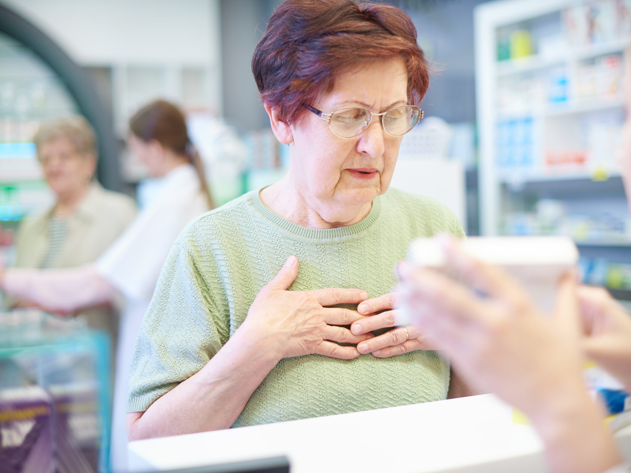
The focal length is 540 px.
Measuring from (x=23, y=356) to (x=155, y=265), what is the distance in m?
0.91

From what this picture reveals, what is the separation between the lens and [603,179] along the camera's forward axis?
4.17 metres

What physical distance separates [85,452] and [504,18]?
15.7 feet

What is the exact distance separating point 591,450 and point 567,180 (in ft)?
14.1

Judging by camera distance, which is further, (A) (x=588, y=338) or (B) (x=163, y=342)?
(B) (x=163, y=342)

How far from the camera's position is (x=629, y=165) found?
80 centimetres

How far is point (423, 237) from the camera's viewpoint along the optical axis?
55.2 inches

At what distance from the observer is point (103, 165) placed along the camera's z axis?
557cm

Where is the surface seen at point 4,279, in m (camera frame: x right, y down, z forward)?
(-1.25, 0.17, 2.19)

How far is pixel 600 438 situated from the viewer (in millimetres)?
604

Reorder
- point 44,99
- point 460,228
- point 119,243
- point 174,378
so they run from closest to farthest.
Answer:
point 174,378 → point 460,228 → point 119,243 → point 44,99

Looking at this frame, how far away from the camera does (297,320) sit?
1.16 meters

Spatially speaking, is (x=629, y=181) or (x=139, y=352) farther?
(x=139, y=352)

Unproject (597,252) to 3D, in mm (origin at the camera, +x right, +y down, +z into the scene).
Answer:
(2309, 129, 4407)

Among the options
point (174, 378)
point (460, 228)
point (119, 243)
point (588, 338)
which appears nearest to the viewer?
point (588, 338)

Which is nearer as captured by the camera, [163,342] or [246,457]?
[246,457]

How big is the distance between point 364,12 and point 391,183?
3.49ft

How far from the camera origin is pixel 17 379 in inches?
46.0

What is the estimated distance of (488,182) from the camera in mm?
4953

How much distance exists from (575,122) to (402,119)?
4.06 meters

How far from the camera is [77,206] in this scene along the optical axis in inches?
118

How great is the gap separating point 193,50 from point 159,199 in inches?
204

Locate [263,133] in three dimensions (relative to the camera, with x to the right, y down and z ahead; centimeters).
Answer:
(-45, -90, 472)
